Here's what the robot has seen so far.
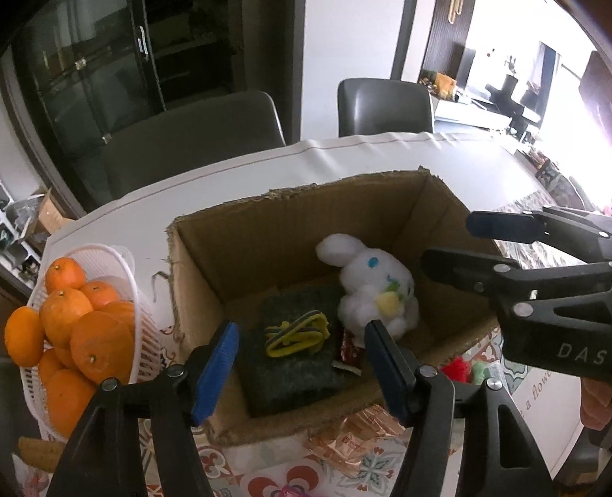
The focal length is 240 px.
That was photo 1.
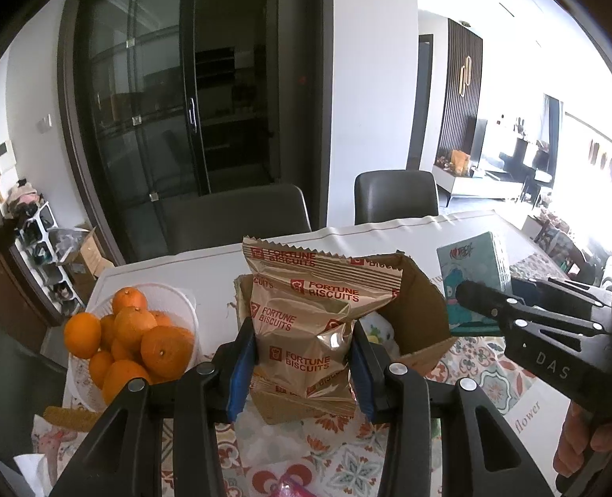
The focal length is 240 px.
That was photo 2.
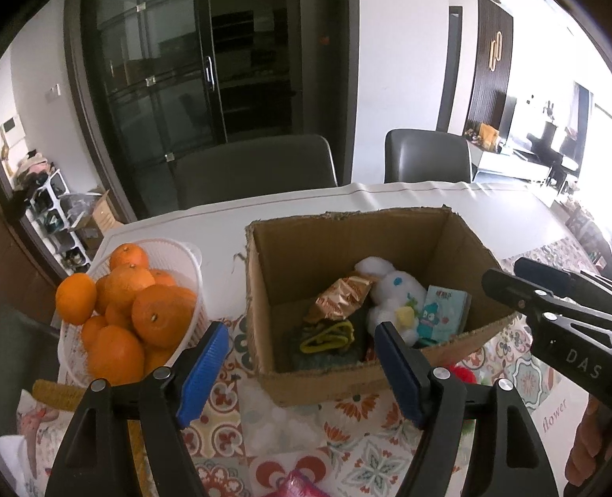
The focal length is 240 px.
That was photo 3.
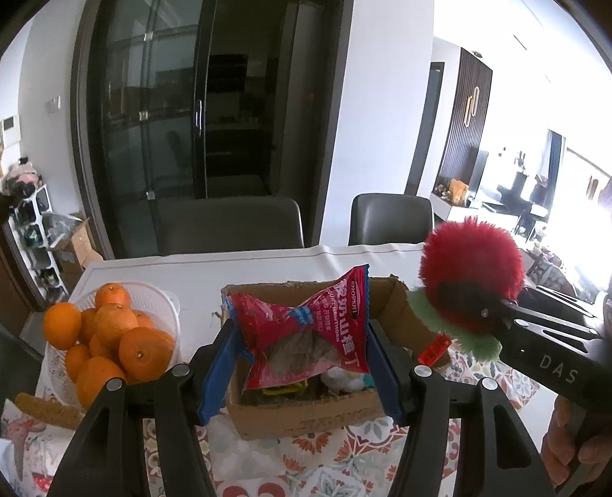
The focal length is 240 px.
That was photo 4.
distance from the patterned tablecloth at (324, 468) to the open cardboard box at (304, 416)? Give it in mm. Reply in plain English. I get 130 mm.
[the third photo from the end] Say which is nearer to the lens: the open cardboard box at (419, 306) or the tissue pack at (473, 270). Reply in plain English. The tissue pack is nearer.
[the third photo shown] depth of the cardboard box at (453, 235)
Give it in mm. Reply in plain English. Looks like 251 mm.
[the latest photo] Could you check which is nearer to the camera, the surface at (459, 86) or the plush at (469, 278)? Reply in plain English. It's the plush at (469, 278).
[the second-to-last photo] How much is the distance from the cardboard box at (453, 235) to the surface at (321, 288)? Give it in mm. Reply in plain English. Close to 183 mm.
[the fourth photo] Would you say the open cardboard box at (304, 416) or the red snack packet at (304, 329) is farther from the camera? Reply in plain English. The open cardboard box is the farther one.
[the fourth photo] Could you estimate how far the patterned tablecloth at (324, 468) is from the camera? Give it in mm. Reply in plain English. Close to 215 mm.
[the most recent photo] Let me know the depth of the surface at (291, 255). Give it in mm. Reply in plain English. 602 mm, roughly.
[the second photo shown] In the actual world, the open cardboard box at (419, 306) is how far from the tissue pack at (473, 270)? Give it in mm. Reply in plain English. Roughly 182 mm in a straight line.
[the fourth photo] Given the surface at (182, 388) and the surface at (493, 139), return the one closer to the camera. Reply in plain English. The closer one is the surface at (182, 388).
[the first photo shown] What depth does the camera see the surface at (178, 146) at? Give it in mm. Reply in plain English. Around 392 mm.
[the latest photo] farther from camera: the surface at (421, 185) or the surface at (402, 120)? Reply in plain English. My answer is the surface at (421, 185).
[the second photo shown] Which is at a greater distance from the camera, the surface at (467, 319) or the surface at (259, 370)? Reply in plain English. The surface at (467, 319) lies farther out.
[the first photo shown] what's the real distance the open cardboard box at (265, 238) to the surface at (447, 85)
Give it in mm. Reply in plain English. The distance is about 2781 mm.
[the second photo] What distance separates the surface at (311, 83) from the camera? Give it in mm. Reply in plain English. Maybe 1227 mm.
